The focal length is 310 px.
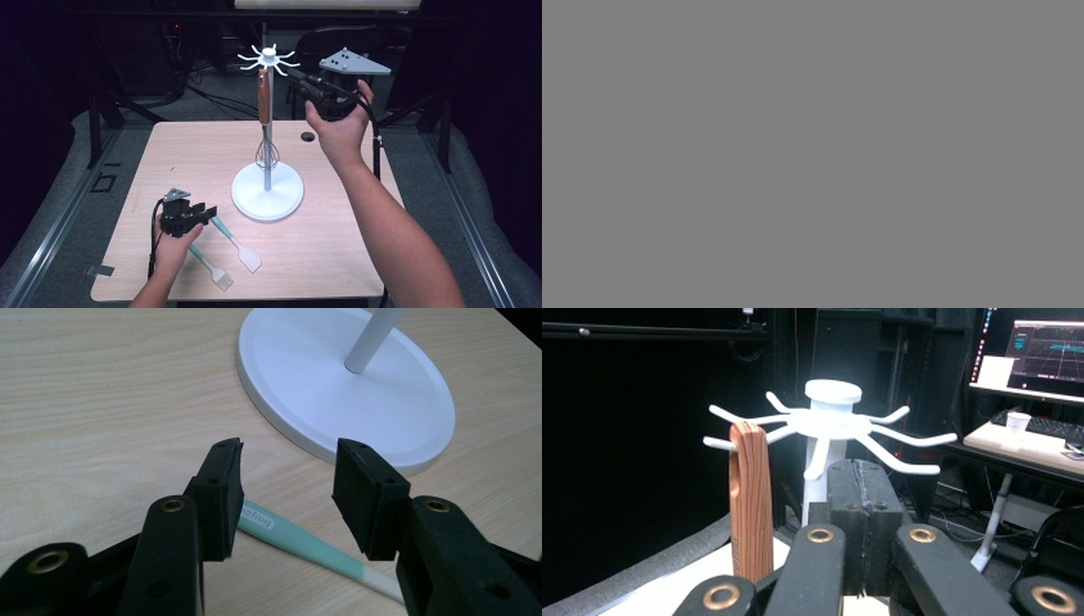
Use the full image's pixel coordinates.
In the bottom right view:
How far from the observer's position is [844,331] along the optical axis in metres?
1.317

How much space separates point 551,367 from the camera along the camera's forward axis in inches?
36.93

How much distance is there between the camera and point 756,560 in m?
0.167

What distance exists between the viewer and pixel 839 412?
140 mm

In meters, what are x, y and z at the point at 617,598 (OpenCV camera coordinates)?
(-0.745, 0.519, 1.199)

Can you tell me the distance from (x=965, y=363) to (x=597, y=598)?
6.084 feet

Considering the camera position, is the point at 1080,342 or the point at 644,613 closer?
the point at 644,613

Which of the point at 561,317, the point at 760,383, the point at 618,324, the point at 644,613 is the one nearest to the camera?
the point at 644,613

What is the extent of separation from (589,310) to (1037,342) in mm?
1620

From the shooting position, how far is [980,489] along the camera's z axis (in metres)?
1.980

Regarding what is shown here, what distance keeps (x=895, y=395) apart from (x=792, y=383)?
0.761 m

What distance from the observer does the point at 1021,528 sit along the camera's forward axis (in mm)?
1768

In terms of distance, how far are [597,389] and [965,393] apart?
172.3 centimetres

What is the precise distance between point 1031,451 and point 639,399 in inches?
54.76

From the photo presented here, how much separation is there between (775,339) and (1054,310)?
1112 mm

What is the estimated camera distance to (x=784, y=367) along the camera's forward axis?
141.9 centimetres

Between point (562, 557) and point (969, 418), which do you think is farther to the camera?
point (969, 418)

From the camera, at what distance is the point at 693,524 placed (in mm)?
1541

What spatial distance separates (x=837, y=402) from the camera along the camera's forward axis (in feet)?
0.448

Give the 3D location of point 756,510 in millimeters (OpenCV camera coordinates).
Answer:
(-28, 24, 158)

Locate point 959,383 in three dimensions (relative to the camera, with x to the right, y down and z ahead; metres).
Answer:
(0.719, -0.384, 1.503)

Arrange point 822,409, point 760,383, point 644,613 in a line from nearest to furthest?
point 822,409 → point 644,613 → point 760,383

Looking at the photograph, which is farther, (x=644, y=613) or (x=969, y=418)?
(x=969, y=418)
